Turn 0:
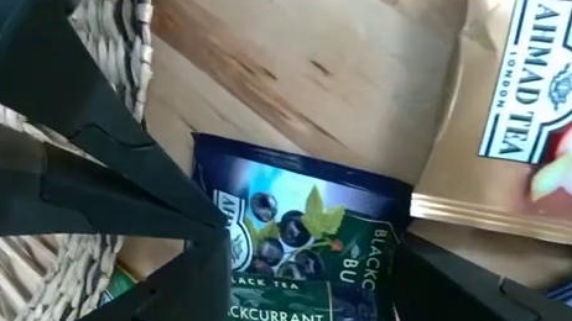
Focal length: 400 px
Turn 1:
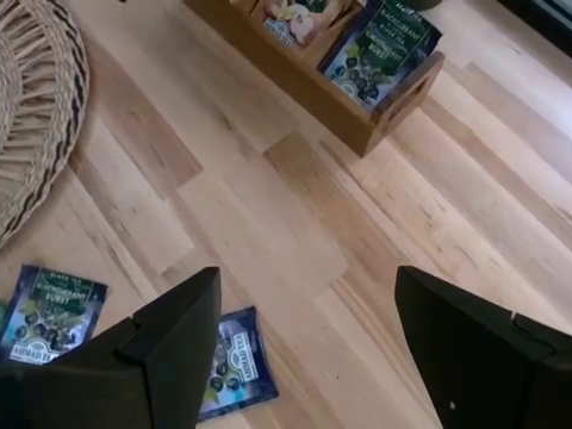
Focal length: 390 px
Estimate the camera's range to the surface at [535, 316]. 11.0 in
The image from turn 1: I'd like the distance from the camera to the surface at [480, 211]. 11.9 in
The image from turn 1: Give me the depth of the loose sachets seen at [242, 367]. 10.5 in
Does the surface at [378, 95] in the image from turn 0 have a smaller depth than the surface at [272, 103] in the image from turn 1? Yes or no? yes
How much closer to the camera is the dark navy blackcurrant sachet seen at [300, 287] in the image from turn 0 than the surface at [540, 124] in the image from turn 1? 8.6 in
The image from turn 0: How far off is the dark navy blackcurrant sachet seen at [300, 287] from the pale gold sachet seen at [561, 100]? 3.0 in
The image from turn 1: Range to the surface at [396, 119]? 12.2 in
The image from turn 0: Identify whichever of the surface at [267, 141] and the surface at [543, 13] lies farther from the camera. the surface at [267, 141]
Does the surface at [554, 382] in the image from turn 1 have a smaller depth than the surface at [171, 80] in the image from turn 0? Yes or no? yes
